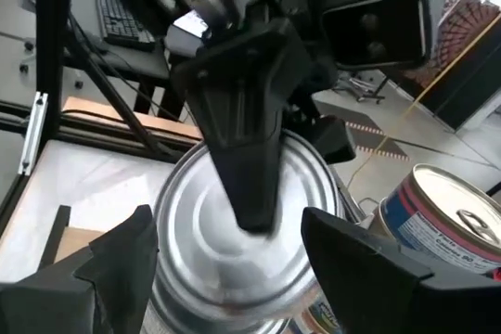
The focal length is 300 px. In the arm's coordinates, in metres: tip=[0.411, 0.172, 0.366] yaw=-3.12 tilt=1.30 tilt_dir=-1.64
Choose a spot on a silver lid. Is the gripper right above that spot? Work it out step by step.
Silver lid: pixel (195, 223)
Spot straight below the gripper: (210, 269)
Gap right in the image ≈ -0.009 m
Gap up in the image ≈ 0.022 m
Image right, in the arm's axes = (cos(yaw), sin(yaw)) = (cos(-3.12), sin(-3.12)) = (-1.000, -0.022)
Image up, in the arm's axes = (-sin(yaw), cos(yaw)) = (0.022, -1.000)
Move = gap right * image right + gap up * image up = -0.009 * (-1.000, -0.022) + 0.022 * (0.022, -1.000) = (0.009, -0.022) m
Target = tip + move = (0.411, 0.172) + (0.009, -0.022) = (0.420, 0.150) m
Distance to move = sqrt(0.009^2 + (-0.022)^2) = 0.024 m
Lined up (within 0.02 m)? 0.024 >= 0.02, so no
